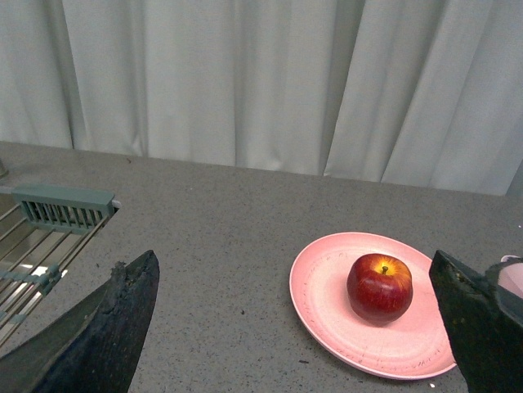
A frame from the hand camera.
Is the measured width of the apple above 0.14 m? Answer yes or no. no
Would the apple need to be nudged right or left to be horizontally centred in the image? left
